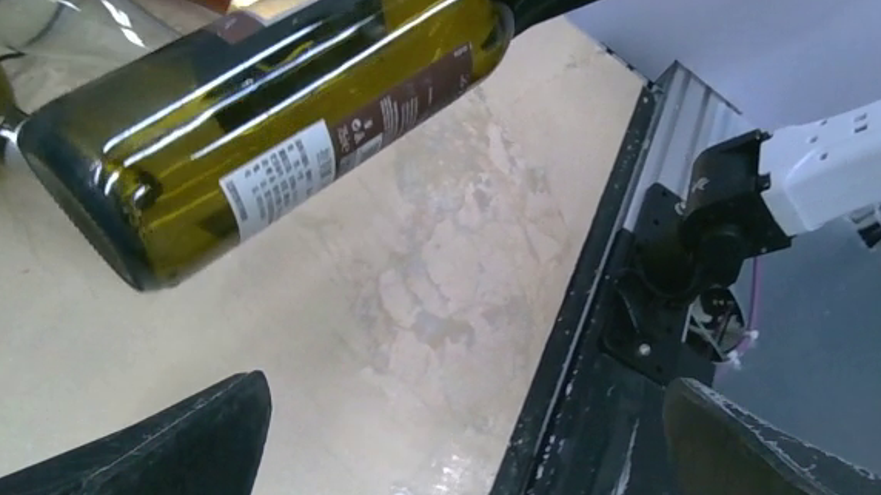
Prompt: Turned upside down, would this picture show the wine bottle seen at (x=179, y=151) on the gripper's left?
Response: No

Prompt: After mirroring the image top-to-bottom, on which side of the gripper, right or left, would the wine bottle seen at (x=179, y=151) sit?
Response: Left

